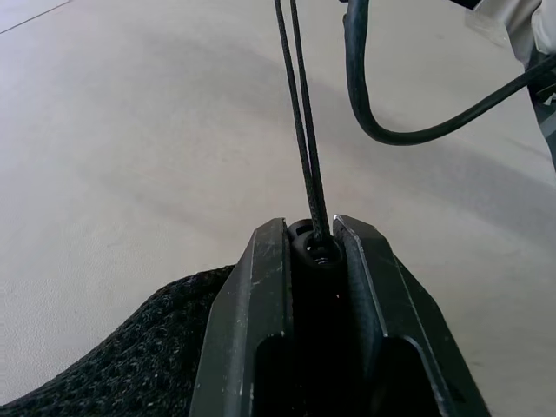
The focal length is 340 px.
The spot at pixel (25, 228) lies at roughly 135 millimeters from the camera.
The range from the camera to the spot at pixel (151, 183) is 161 millimeters.
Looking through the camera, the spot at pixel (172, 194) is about 160 millimeters away.
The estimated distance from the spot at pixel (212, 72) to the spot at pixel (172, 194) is 106 millimeters.
